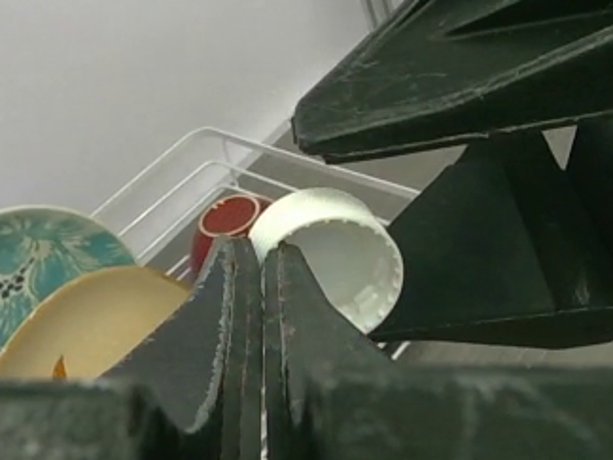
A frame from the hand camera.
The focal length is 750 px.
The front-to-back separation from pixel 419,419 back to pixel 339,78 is 10.5 cm.
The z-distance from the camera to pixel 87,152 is 75.4 cm.
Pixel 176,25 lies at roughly 78.9 cm from the camera.
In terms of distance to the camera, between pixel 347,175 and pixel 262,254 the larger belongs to pixel 347,175.
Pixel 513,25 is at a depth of 14.7 cm.
